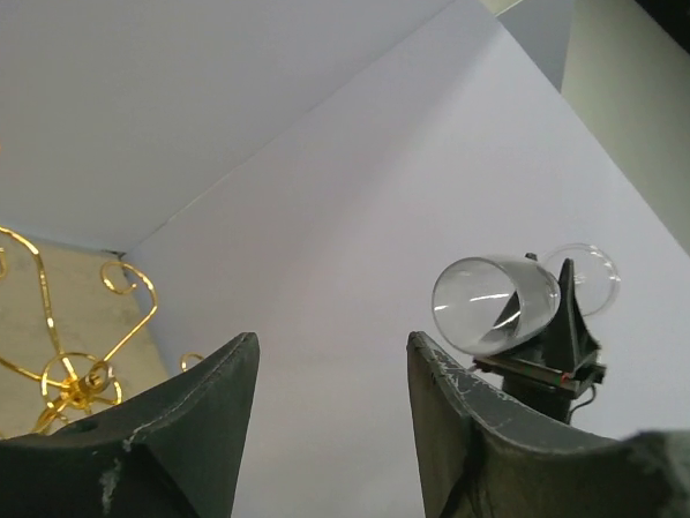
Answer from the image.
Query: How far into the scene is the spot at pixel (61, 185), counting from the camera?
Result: approx. 77.2 cm
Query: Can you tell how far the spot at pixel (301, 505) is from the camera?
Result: approx. 81.3 cm
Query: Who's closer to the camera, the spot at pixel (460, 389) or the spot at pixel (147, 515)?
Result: the spot at pixel (147, 515)
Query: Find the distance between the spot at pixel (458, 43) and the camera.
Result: approx. 87.2 cm
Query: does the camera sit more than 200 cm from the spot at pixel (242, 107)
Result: no
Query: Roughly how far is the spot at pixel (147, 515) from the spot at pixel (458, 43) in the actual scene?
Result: approx. 96.1 cm
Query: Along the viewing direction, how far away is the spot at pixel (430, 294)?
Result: approx. 81.9 cm
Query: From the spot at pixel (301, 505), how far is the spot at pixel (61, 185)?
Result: approx. 70.6 cm
